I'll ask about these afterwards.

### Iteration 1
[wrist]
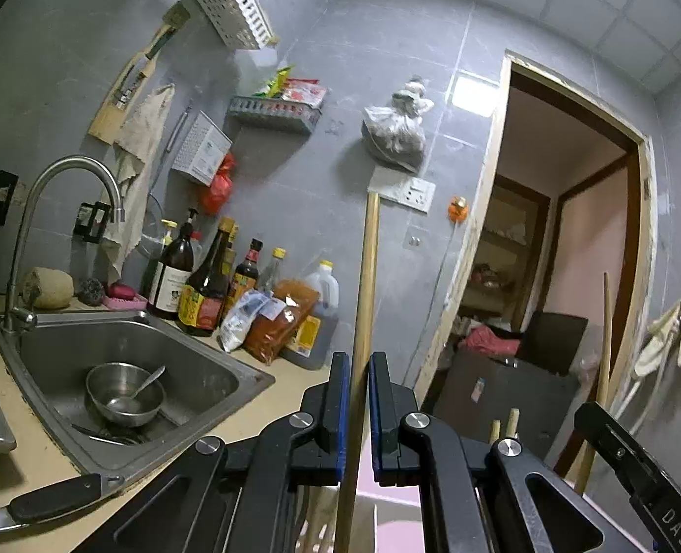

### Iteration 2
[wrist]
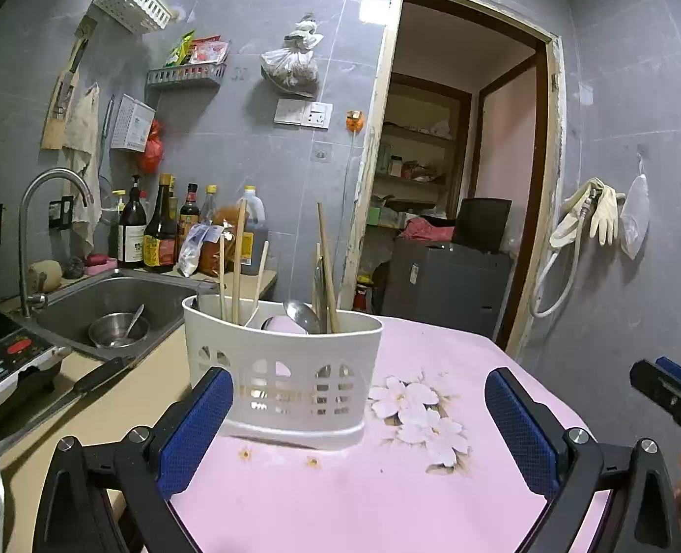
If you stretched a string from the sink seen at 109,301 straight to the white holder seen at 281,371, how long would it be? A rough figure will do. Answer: Roughly 670 mm.
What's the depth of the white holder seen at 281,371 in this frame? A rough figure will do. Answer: Roughly 240 mm.
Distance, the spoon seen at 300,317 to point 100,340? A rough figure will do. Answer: Roughly 615 mm.
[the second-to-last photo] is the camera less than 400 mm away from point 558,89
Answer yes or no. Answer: No.
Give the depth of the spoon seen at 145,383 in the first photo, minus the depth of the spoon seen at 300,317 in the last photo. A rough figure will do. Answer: 213 mm.
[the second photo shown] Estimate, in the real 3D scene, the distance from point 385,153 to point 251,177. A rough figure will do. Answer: Roughly 1506 mm.
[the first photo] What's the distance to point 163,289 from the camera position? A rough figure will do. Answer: Roughly 603 mm.
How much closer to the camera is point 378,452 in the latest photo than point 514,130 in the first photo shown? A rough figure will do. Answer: 1375 mm.
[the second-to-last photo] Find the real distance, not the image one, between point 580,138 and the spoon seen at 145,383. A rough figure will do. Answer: Roughly 2324 mm.
